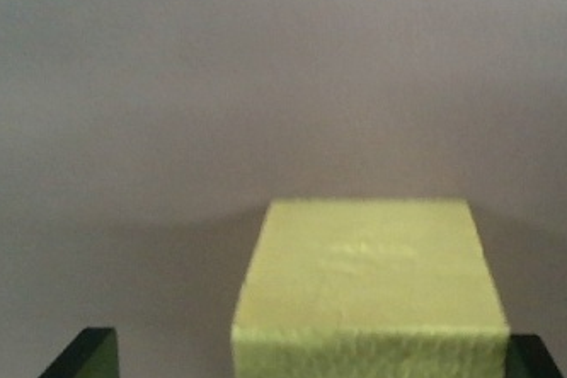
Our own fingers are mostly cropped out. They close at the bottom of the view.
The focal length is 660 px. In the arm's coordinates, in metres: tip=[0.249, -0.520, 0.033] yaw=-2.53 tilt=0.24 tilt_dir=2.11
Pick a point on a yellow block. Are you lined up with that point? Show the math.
Yellow block: pixel (366, 358)
Spot straight below the gripper: (313, 367)
Offset right in the image ≈ 0.013 m
Offset up in the image ≈ 0.019 m
Image right, in the arm's axes = (cos(yaw), sin(yaw)) = (cos(-2.53), sin(-2.53)) = (-0.819, -0.574)
Image up, in the arm's axes = (-sin(yaw), cos(yaw)) = (0.574, -0.819)
Move = offset right × image right + offset up × image up = 0.013 × (-0.819, -0.574) + 0.019 × (0.574, -0.819) = (0.000, -0.023) m
Goal = tip + move = (0.249, -0.520) + (0.000, -0.023) = (0.249, -0.543) m
Length of the move = √(0.000² + (-0.023)²) = 0.023 m
Lined up (within 0.02 m)? 0.023 ≥ 0.02, so no
